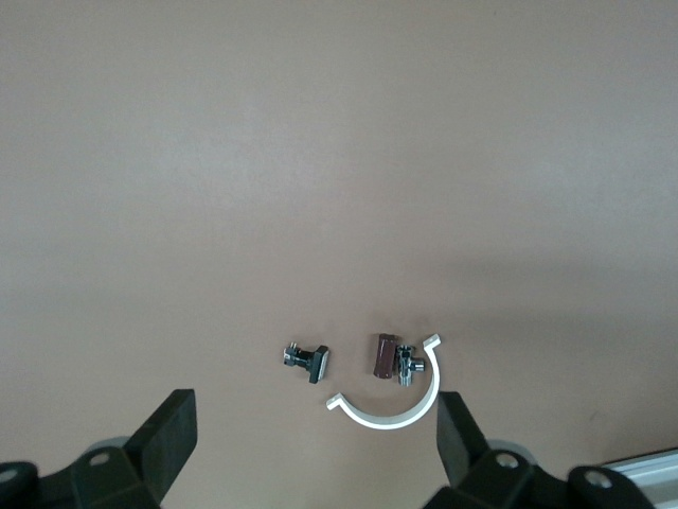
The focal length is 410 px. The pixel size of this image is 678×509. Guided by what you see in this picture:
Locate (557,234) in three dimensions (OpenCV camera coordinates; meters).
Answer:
(0.310, -0.035, 0.587)

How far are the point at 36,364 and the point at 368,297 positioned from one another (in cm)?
55.7

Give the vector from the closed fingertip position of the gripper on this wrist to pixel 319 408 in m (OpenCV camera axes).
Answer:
(-0.026, 0.174, 0.483)

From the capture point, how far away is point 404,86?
576mm

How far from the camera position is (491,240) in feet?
1.95

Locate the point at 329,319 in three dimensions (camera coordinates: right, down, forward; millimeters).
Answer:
(-19, 92, 628)

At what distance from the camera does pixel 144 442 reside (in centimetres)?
11.5

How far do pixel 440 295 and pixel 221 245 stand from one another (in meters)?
0.34

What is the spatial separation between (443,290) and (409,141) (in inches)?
8.72

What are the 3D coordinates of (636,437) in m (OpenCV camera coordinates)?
(0.445, 0.270, 0.617)

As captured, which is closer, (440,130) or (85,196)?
(440,130)

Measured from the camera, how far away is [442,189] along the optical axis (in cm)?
59.1

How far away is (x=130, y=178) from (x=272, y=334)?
1.054 ft

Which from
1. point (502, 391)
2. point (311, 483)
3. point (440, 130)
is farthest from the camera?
point (311, 483)

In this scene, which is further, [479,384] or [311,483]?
[311,483]

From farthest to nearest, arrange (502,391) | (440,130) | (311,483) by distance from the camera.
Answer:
(311,483) → (502,391) → (440,130)

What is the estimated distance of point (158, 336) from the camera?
25.64 inches

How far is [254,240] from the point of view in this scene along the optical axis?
62.0 cm

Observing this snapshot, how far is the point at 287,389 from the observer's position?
0.65 metres

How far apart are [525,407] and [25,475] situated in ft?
2.15

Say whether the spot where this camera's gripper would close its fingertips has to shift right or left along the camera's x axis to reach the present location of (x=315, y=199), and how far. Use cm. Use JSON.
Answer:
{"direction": "left", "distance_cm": 3.0}

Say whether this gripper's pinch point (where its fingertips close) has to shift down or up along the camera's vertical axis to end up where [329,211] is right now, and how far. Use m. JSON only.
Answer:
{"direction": "up", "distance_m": 0.132}

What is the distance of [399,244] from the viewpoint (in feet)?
1.99

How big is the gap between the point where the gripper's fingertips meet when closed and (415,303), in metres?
0.47

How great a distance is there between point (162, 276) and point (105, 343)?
0.15 metres

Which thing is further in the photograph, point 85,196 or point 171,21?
point 85,196

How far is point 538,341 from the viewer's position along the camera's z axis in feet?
2.00
